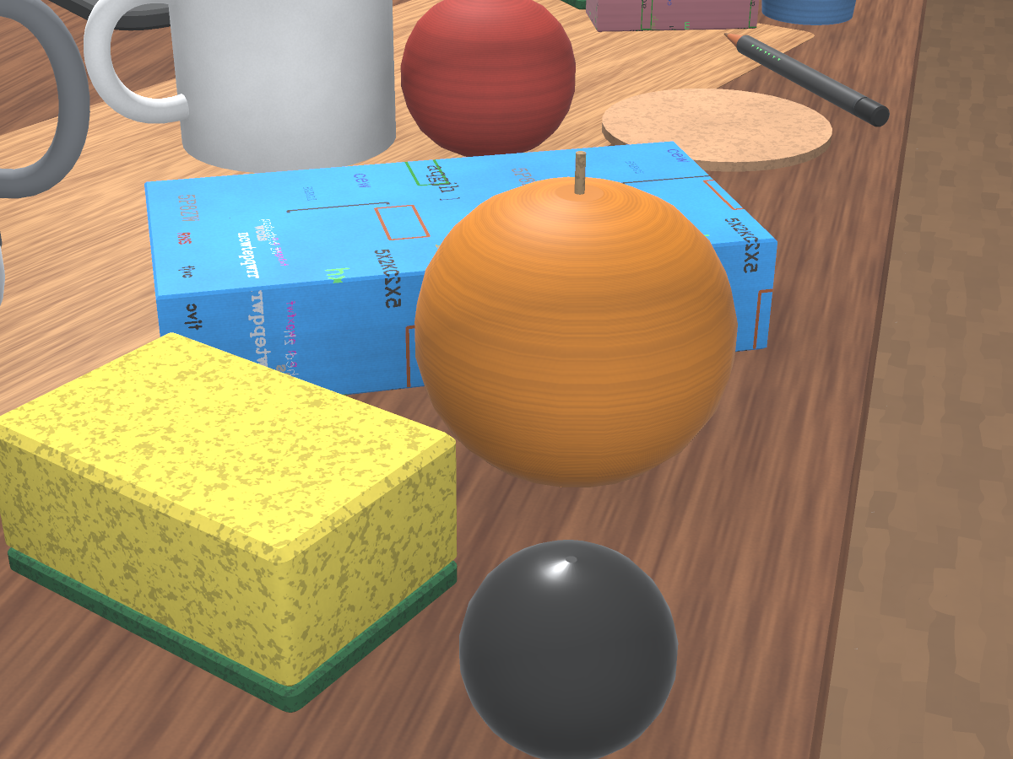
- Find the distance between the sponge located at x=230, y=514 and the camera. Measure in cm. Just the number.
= 29.9
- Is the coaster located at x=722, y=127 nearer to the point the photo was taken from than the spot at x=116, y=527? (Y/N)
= N
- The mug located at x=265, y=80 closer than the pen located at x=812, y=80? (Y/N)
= Y
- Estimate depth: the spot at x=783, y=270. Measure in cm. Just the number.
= 50.5
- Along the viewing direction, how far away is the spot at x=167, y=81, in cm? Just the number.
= 68.7
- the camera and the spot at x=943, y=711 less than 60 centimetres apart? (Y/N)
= N
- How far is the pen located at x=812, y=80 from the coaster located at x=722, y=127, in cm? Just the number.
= 7.6
